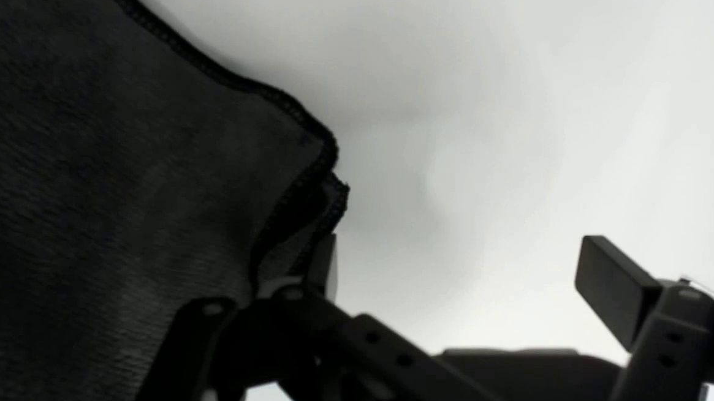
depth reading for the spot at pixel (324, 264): 0.135 m
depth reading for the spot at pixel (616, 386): 0.075 m
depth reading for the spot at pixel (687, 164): 0.304 m
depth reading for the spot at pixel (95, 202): 0.154 m
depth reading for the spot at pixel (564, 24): 0.240 m
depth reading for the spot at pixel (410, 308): 0.229 m
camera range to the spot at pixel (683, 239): 0.317 m
